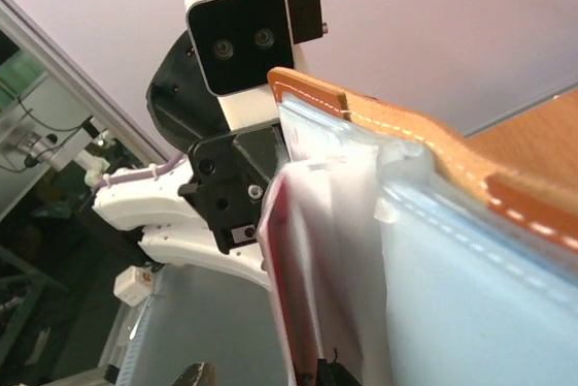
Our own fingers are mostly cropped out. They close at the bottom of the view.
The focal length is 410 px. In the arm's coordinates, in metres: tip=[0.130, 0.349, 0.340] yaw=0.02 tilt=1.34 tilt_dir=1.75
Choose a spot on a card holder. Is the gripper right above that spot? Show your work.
Card holder: at (459, 315)
Spot straight below the gripper: below the image
Error right in the image ≈ 0.047 m
Error up in the image ≈ -0.014 m (measured in the arm's xy plane; from this camera angle, the point appears above the landing spot)
Image right, in the arm's axes = (cos(yaw), sin(yaw)) = (cos(0.02), sin(0.02)) = (1.000, 0.020)
Image up, in the arm's axes = (-sin(yaw), cos(yaw)) = (-0.020, 1.000)
Move = error right × image right + error up × image up = 0.047 × (1.000, 0.020) + (-0.014) × (-0.020, 1.000) = (0.047, -0.013) m
Goal = tip + move = (0.130, 0.349) + (0.047, -0.013) = (0.177, 0.336) m
Distance to move = √(0.047² + (-0.013)²) = 0.049 m
Lined up (within 0.02 m)? 0.049 ≥ 0.02, so no
